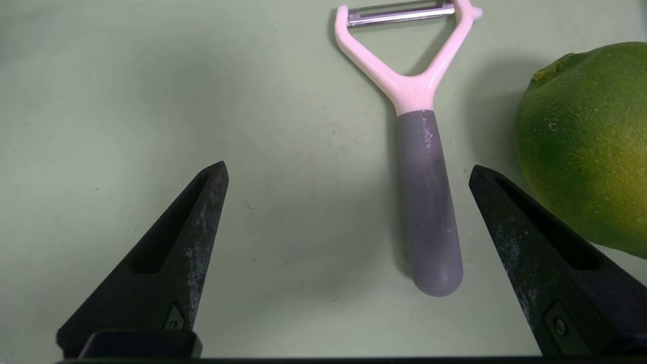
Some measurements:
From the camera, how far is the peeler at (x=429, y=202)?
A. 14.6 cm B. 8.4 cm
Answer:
A. 14.6 cm
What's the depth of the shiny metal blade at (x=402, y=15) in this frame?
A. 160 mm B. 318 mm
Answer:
A. 160 mm
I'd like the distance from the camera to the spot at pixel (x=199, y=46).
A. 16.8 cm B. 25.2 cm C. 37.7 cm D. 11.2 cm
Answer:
A. 16.8 cm
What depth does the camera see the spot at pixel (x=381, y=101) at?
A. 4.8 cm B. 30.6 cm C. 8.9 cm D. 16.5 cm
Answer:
D. 16.5 cm
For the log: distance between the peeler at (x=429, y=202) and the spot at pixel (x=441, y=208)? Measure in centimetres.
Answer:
0.6 cm
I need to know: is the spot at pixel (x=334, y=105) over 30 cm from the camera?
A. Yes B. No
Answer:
B. No
